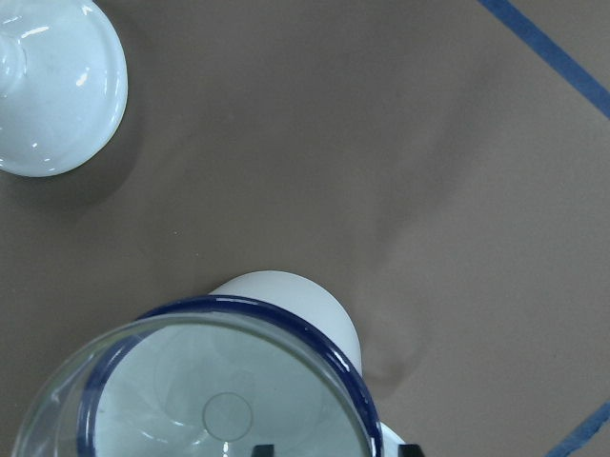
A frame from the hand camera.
From where the picture was taken, the surface at <523, 364> is about 23.7 centimetres away.
The surface at <68, 27> appears at a camera distance of 23.3 centimetres.
The photo places the surface at <475, 93> at a depth of 23.0 centimetres.
A string stretched from the surface at <475, 93> to the surface at <68, 27> would measure 21.7 centimetres.
Going straight from the surface at <368, 171> to the surface at <57, 143> covers 16.9 centimetres.
The camera depth at the surface at <536, 116> is 22.7 centimetres.
The camera is separated from the surface at <57, 143> by 23.9 centimetres.
